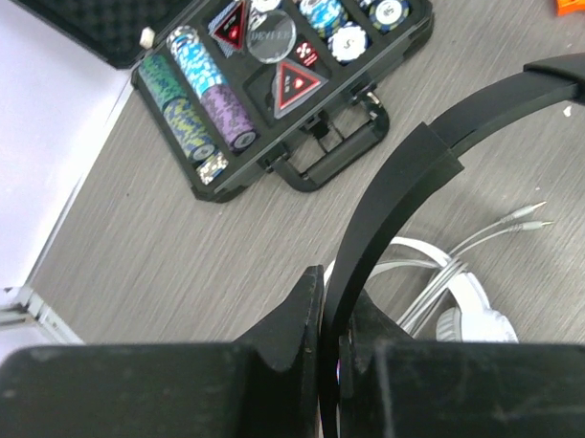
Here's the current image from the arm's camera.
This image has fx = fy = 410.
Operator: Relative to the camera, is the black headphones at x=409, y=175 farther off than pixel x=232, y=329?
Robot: nope
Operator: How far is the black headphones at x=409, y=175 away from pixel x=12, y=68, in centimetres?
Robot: Approximately 59.2 centimetres.
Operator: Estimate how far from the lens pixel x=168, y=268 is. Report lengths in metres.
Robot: Estimated at 0.578 metres.
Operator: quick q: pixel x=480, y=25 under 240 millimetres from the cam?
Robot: nope
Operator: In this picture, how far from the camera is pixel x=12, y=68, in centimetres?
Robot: Pixel x=12, y=68 sits about 52.5 centimetres away.
